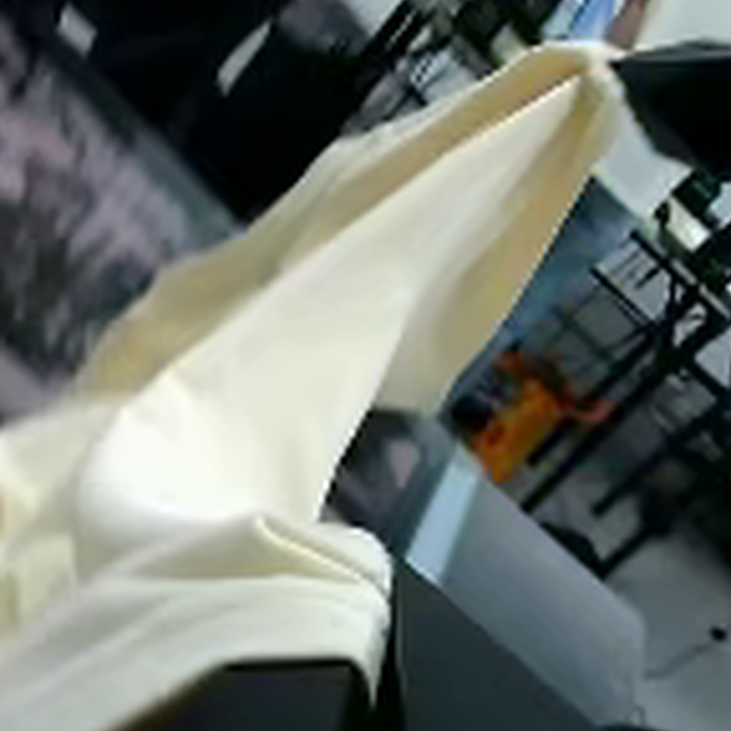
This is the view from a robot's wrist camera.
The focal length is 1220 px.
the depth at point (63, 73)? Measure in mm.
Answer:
It's about 1292 mm away.
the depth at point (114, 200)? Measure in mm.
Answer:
It's about 1178 mm away.
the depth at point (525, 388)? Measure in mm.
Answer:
It's about 3218 mm away.
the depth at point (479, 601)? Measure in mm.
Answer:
It's about 1146 mm away.
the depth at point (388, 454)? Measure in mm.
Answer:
It's about 1224 mm away.
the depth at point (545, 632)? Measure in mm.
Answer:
It's about 1190 mm away.
